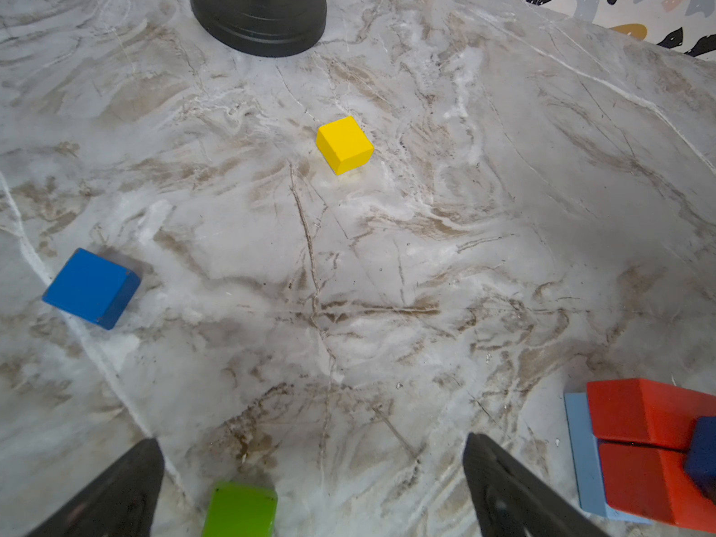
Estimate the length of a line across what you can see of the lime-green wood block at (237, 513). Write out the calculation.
Real span ≈ 2.9 cm
Endpoints: (208, 510), (274, 519)
Apparent span = √((274 - 208)² + (519 - 510)²) = 67 px
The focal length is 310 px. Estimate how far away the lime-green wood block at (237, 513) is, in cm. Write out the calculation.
Depth = focal length · real span / apparent span = 310 · 2.9 / 67 = 13.4 cm
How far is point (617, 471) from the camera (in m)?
0.163
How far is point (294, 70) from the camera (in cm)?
25.1
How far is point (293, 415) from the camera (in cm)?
16.5
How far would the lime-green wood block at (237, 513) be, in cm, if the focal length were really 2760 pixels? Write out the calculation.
Depth = focal length · real span / apparent span = 2760 · 2.9 / 67 = 119.5 cm
